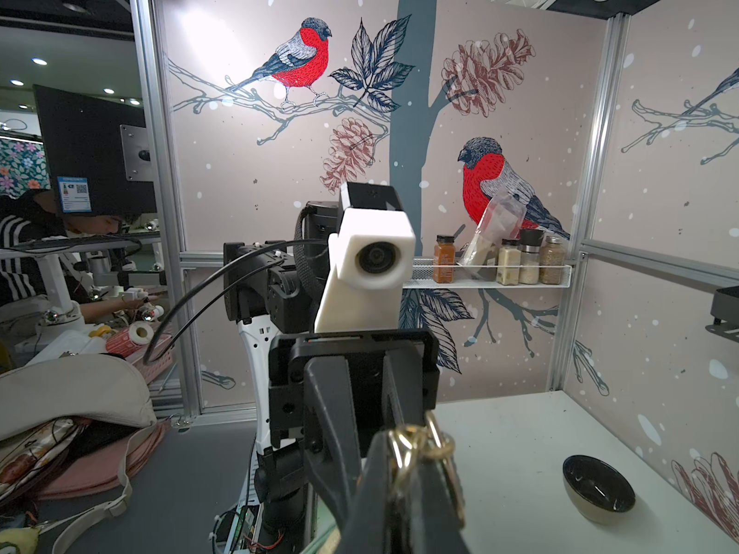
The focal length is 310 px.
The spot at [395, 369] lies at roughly 6 inches from the camera.
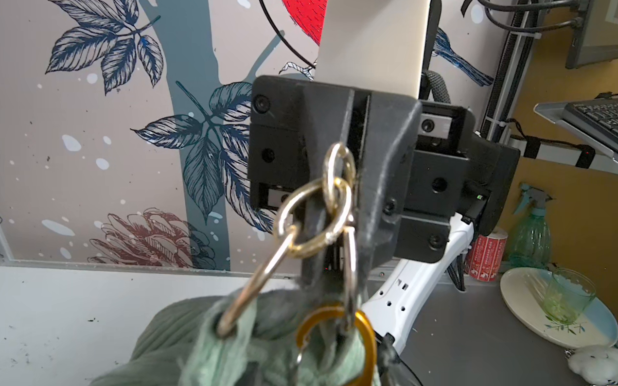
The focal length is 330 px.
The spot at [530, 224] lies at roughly 29 inches from the camera.
